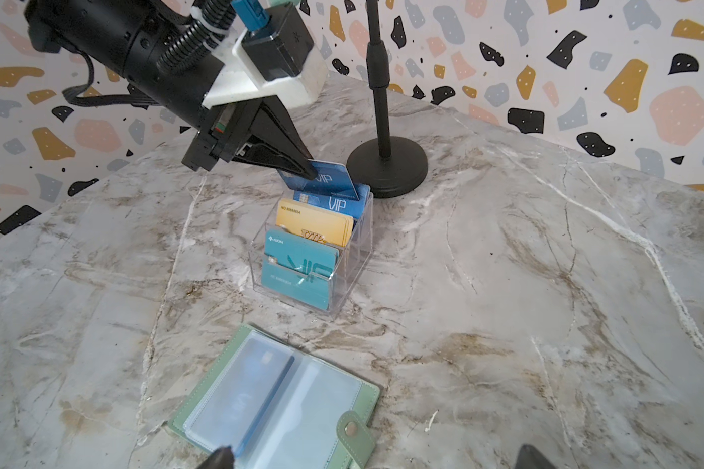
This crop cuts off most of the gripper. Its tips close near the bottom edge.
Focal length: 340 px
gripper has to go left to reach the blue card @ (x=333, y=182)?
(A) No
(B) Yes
B
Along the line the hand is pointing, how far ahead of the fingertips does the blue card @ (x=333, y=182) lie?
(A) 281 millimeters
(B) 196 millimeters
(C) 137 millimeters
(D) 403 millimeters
A
